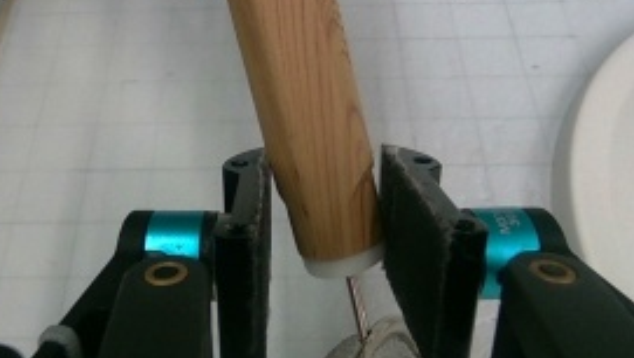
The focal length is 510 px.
### Camera-to-spot at pixel (59, 132) range? In mm, please.
~185 mm

### Let me know the depth of the spot at pixel (497, 291). In mm, please.
~76 mm

### nearer the camera? the spot at pixel (258, 1) or the spot at pixel (143, 204)
the spot at pixel (258, 1)

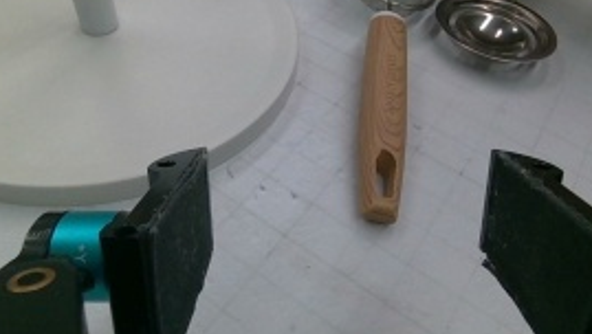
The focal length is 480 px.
### Camera-to-spot at pixel (300, 205) range? In mm, please.
~206 mm

### Let me know the depth of the spot at pixel (232, 102). In mm, please.
~226 mm

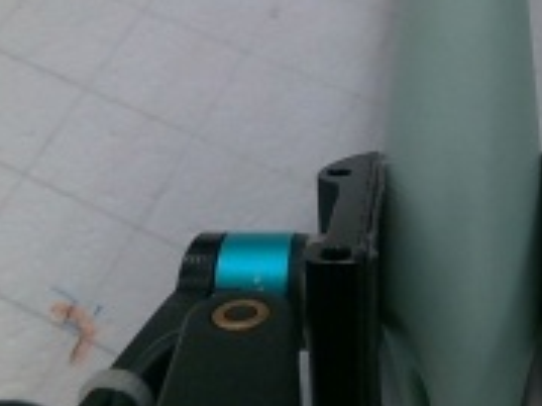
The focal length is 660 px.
### Camera-to-spot at pixel (452, 283) range? In mm, please.
~75 mm

### Let me know the depth of the spot at pixel (425, 334). In mm, please.
~76 mm

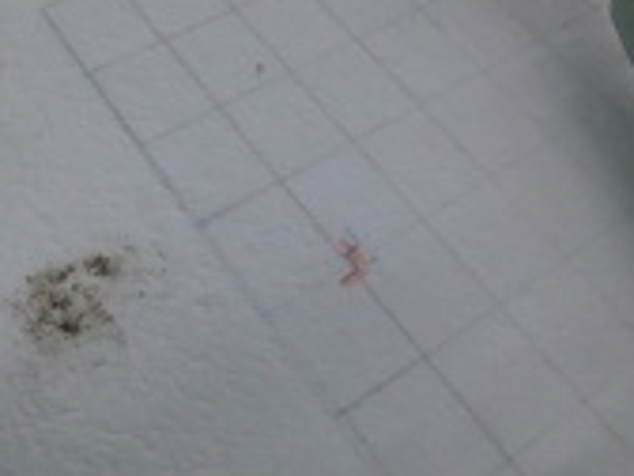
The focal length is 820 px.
### Camera-to-spot at pixel (515, 119) range? In mm, please.
~188 mm

### Let me know the depth of the spot at pixel (66, 228). In mm, please.
~159 mm

